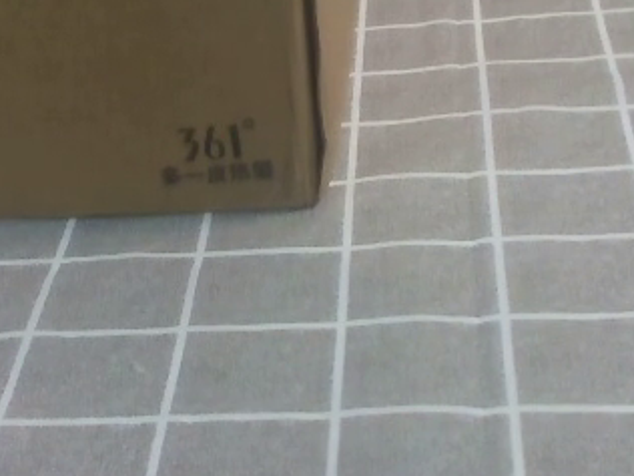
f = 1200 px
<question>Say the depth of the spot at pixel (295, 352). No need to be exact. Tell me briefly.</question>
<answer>The camera is separated from the spot at pixel (295, 352) by 35 cm.</answer>
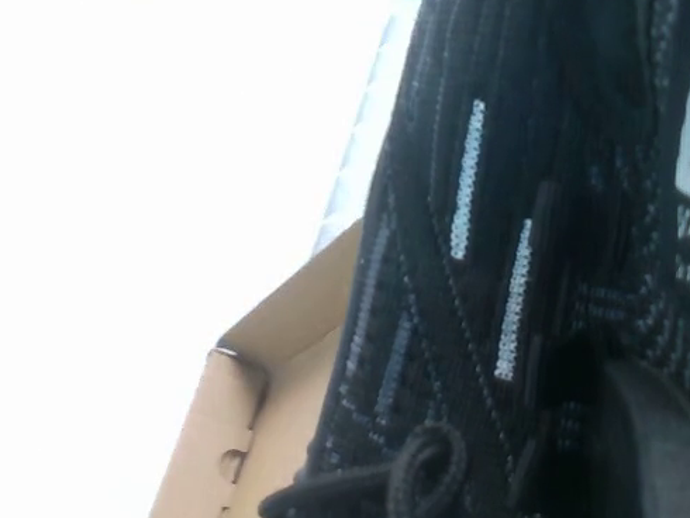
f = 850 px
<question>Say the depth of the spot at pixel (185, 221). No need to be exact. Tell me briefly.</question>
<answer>The camera is separated from the spot at pixel (185, 221) by 53 cm.</answer>
